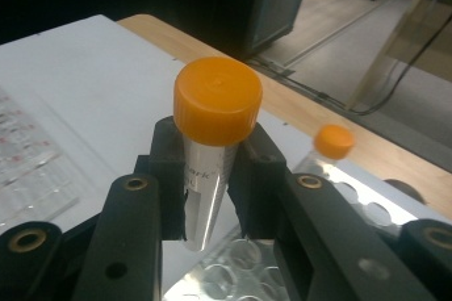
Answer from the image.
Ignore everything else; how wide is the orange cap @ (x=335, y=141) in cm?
2.0

